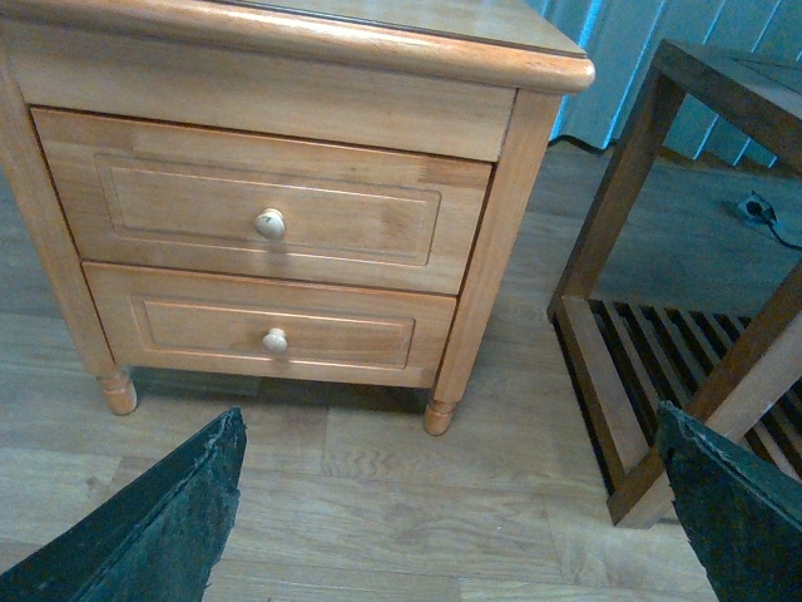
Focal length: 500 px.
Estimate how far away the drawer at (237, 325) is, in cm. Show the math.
Actual size ~ 37.0 cm
Opposite edges: (99, 312), (444, 345)
Size in the image = sqrt((444 - 99)**2 + (345 - 312)**2) = 347 px
Depth = focal length * actual size / size in the image = 500 * 37.0 / 347 = 53.3 cm
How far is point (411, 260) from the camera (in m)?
0.483
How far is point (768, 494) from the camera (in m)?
0.071
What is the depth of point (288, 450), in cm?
64.0
